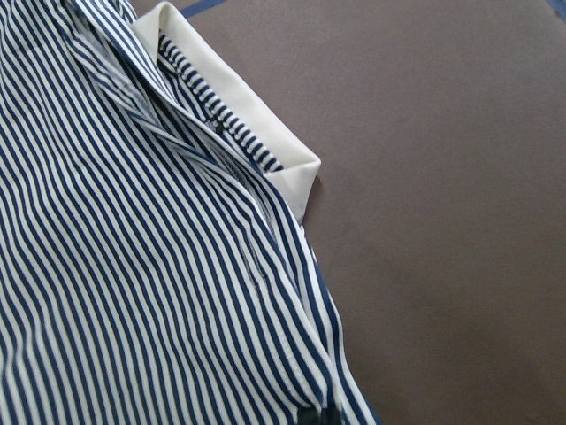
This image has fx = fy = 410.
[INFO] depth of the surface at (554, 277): 9.2 in.
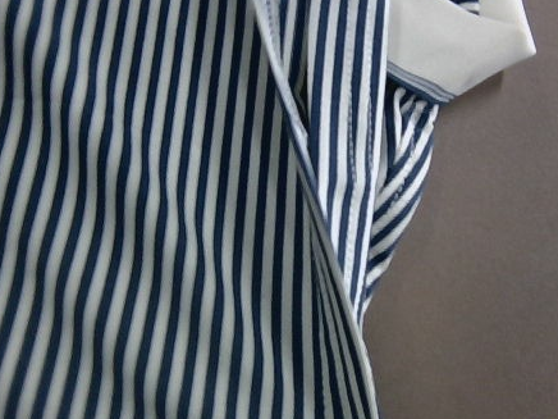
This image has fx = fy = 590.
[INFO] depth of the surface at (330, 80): 7.6 in.
